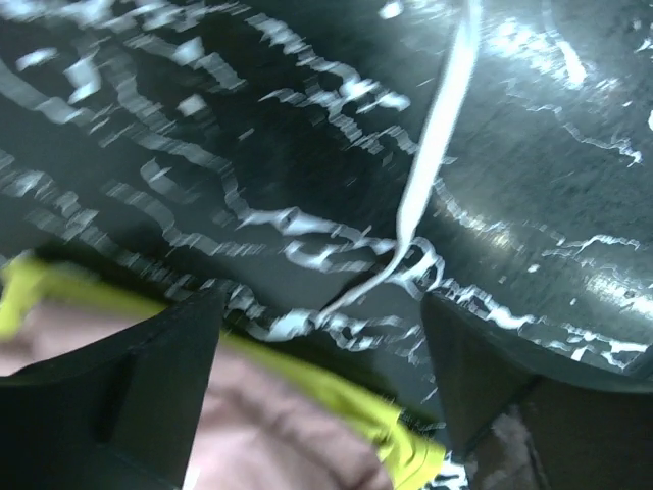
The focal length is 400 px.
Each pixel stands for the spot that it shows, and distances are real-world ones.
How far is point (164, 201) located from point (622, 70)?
0.662 ft

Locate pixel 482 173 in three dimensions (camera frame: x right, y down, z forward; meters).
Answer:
(0.067, -0.033, 0.173)

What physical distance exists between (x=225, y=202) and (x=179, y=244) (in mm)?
36

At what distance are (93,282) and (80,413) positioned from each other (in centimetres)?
16.9

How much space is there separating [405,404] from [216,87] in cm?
20.2

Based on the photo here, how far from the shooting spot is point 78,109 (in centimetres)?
17.5

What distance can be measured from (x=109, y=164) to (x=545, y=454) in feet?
0.65

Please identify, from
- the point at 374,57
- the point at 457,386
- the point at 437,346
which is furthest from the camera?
the point at 374,57

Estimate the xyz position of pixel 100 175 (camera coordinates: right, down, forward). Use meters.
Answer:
(-0.109, -0.035, 0.189)

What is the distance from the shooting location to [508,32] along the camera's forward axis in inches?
5.83

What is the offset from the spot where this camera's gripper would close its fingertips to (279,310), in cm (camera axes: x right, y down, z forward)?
(-2.5, 1.4, 6.7)

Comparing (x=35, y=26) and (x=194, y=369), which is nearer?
(x=194, y=369)

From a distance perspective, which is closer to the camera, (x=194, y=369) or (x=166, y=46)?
(x=194, y=369)

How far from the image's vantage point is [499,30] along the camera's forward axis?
0.15 m

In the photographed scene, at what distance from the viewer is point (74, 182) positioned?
191mm

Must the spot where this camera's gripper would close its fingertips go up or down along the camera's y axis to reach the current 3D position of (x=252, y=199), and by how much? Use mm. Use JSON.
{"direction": "up", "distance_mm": 42}

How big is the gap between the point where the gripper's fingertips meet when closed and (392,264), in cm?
6.0

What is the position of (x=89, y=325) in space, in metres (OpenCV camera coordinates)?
(-0.105, 0.034, 0.173)

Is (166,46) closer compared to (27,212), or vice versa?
(166,46)

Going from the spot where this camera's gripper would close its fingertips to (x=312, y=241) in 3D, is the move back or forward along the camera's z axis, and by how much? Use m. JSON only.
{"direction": "forward", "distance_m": 0.046}

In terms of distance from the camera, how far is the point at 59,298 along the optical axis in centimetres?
18.1

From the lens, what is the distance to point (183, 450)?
0.11 metres

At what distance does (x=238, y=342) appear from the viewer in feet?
0.72

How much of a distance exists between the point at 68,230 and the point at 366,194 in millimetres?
154

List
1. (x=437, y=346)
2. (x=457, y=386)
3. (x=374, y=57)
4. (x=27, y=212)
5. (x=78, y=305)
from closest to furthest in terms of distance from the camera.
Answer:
(x=457, y=386)
(x=437, y=346)
(x=374, y=57)
(x=78, y=305)
(x=27, y=212)

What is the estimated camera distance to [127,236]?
203 mm

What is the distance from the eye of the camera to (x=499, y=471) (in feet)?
0.26
